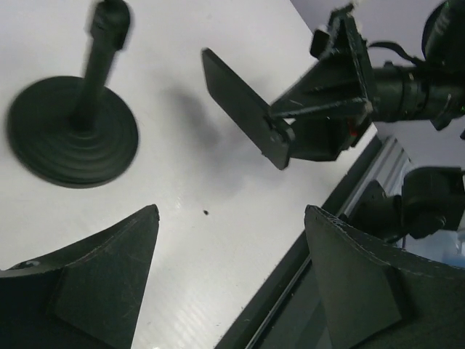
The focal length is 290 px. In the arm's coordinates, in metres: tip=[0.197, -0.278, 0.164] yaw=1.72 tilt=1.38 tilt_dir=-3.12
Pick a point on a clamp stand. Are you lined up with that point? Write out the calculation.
Clamp stand: at (73, 134)
Where the gripper would land, going straight down: (141, 258)
Gap right in the picture ~ -0.081 m
Gap up in the picture ~ 0.097 m
Picture right, in the arm's axes = (cos(yaw), sin(yaw)) = (cos(1.72), sin(1.72)) = (-0.149, 0.989)
Picture up, in the arm's axes = (-sin(yaw), cos(yaw)) = (-0.989, -0.149)
Move = gap right * picture right + gap up * picture up = -0.081 * (-0.149, 0.989) + 0.097 * (-0.989, -0.149) = (-0.084, -0.095) m
Target = tip + move = (0.197, -0.278) + (-0.084, -0.095) = (0.113, -0.373) m
Distance to move = sqrt((-0.084)**2 + (-0.095)**2) = 0.127 m
Lined up (within 0.02 m)? 0.127 >= 0.02, so no
